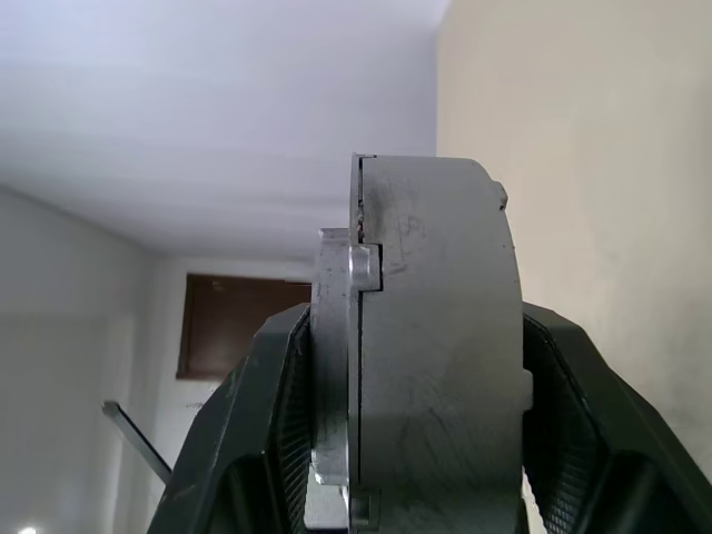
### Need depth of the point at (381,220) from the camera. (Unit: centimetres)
7.8 cm.

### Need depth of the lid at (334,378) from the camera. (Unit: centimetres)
7.6 cm.

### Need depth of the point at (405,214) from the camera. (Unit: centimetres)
7.9 cm.

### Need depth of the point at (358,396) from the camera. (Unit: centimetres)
6.7 cm.

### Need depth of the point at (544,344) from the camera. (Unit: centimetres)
7.4 cm.

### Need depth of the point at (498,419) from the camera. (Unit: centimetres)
6.6 cm.

